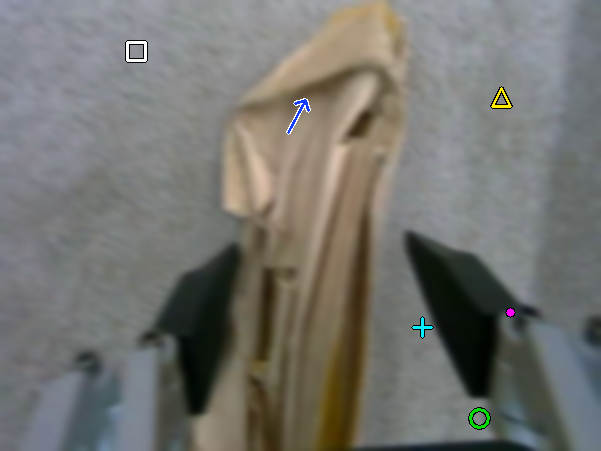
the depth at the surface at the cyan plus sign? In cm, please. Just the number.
16.4

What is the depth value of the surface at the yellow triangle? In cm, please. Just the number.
17.2

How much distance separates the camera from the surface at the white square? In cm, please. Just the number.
13.9

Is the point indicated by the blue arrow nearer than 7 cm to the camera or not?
No

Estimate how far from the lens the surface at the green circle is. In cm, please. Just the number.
16.8

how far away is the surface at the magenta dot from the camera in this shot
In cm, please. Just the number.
7.5

